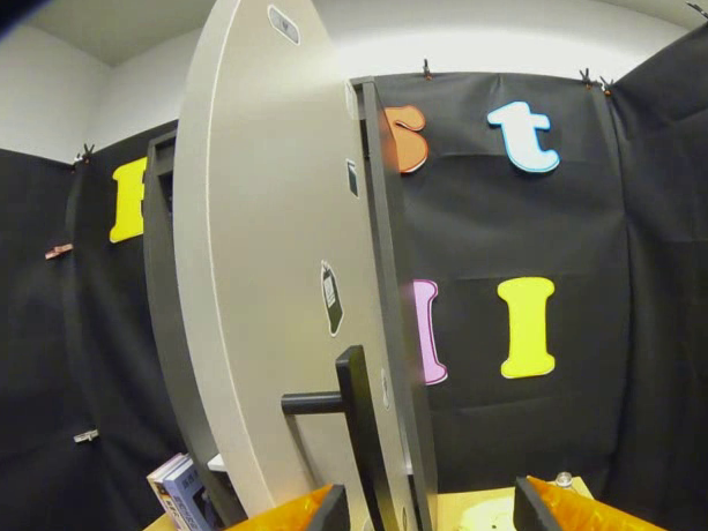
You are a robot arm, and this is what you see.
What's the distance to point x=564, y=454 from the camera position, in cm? about 83.6 cm
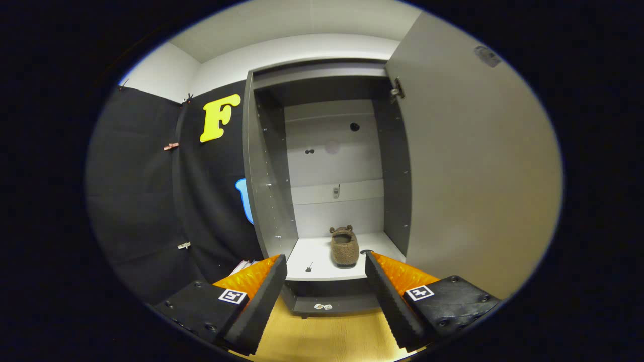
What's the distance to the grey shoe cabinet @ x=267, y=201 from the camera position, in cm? about 38.7 cm
